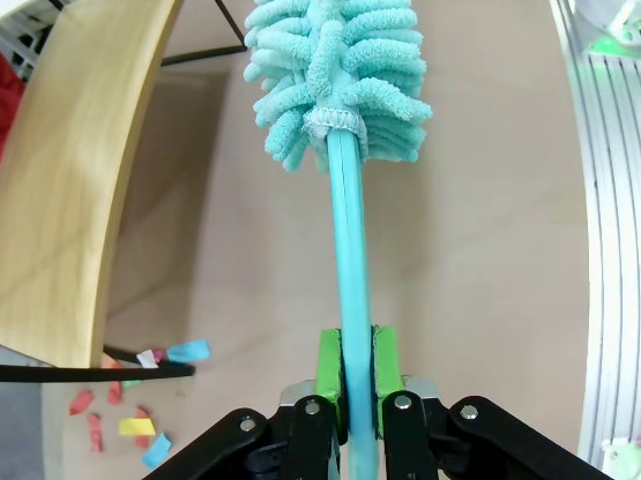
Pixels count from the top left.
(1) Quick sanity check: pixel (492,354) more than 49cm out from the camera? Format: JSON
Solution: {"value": false}
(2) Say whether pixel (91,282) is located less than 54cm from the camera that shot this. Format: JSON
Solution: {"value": true}
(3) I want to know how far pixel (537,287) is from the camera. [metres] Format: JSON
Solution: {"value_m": 0.356}
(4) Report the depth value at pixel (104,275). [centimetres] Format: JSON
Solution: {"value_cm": 28.9}
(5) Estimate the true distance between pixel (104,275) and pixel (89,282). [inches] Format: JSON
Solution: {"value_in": 0.5}
